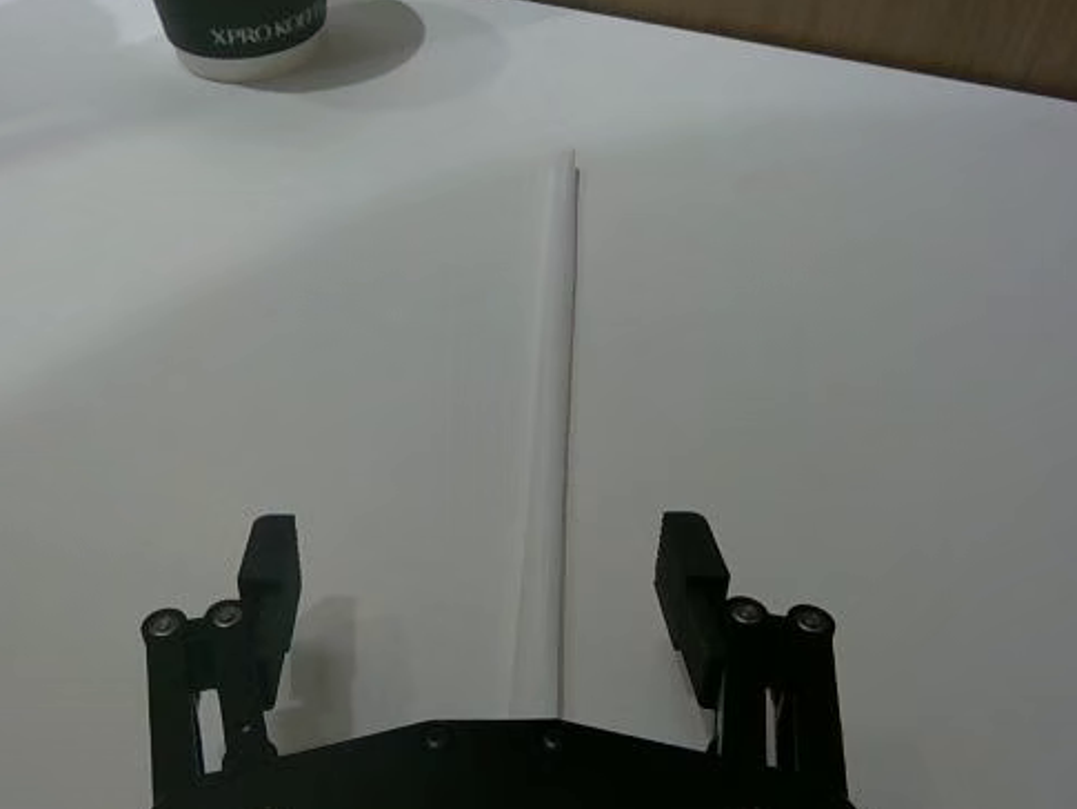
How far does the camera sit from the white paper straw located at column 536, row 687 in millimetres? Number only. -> 180
